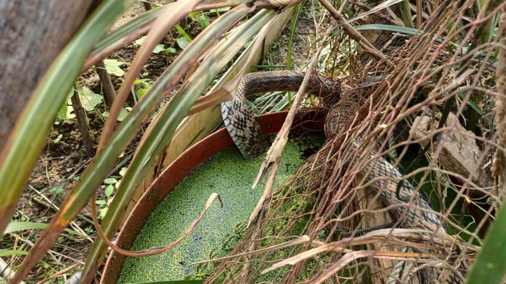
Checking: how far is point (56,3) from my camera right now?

In this image, the depth of point (56,3) is roughly 48.2 centimeters.

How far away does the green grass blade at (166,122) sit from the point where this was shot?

The estimated depth of the green grass blade at (166,122) from the camera is 59.8 centimeters.

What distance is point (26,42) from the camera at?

From where the picture was taken, point (26,42) is about 47.2 centimeters away.

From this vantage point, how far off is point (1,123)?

From the viewpoint of this photo, point (1,123) is 47.2 centimeters away.

